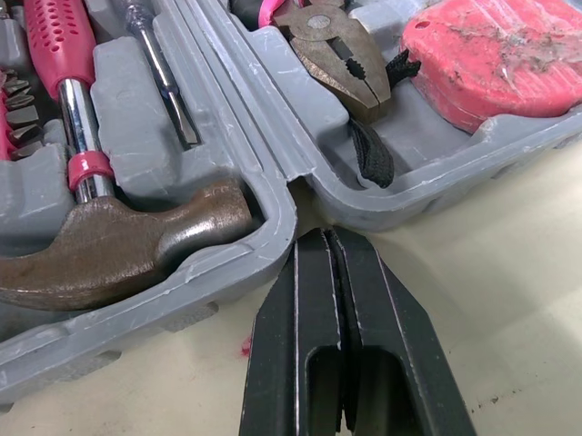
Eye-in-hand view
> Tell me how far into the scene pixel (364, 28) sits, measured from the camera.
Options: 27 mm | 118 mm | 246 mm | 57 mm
118 mm
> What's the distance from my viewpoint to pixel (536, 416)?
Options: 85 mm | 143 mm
85 mm
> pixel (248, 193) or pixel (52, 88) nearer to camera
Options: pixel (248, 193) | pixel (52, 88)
pixel (248, 193)
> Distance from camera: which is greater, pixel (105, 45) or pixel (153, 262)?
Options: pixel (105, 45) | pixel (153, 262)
pixel (105, 45)
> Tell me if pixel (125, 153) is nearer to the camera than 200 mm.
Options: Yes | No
Yes
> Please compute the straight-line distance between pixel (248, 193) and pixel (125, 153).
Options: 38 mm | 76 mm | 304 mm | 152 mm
38 mm
